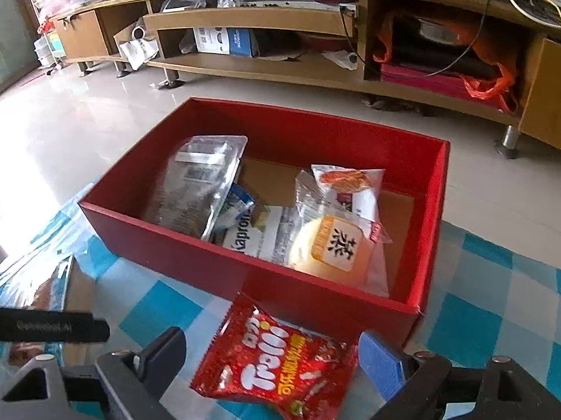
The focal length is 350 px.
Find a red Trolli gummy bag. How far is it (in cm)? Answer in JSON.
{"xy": [256, 358], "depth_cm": 23.5}
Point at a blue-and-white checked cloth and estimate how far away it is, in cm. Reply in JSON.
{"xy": [496, 301], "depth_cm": 25.1}
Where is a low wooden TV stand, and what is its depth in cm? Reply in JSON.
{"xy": [554, 121], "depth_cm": 53.2}
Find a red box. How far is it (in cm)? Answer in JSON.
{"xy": [285, 140], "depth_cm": 35.5}
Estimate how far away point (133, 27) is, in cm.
111.8
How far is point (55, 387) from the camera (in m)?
0.066
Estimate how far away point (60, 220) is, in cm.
36.9
